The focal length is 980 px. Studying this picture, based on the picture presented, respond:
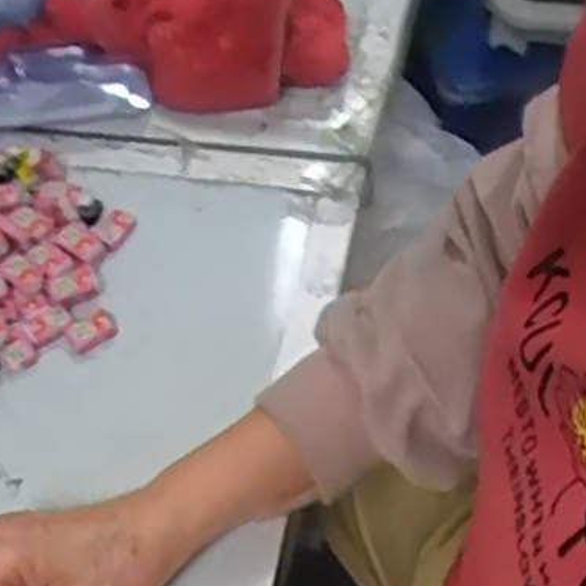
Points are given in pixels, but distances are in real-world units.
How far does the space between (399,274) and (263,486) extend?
0.119 metres

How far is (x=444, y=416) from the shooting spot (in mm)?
446

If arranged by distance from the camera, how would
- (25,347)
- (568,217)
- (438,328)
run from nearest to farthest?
1. (568,217)
2. (438,328)
3. (25,347)

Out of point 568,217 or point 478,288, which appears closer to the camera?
point 568,217

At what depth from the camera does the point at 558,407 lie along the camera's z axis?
0.303 metres

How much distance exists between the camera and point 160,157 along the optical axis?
62.7 cm

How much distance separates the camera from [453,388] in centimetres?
44.3

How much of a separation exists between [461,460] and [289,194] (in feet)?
0.700

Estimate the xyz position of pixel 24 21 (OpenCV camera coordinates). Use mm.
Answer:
(-185, -187, 666)

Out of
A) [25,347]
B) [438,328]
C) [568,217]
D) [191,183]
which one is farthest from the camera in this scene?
[191,183]

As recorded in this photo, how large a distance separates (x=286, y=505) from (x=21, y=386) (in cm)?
16.9

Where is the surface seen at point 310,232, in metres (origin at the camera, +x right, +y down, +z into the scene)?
(0.010, -0.036, 0.588)

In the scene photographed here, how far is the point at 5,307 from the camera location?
557 mm

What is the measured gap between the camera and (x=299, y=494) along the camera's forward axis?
1.532ft

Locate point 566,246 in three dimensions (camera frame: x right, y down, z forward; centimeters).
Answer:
(9.1, -1.6, 33.2)

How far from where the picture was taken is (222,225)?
1.946 ft

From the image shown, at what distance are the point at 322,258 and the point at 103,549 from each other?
0.221 meters

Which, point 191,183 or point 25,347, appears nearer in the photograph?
point 25,347

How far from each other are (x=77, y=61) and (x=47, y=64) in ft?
0.084

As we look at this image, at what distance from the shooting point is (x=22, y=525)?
1.406 feet

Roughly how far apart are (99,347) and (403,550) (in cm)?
21.9

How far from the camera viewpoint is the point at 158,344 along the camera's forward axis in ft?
1.843

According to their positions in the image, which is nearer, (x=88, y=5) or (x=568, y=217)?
(x=568, y=217)
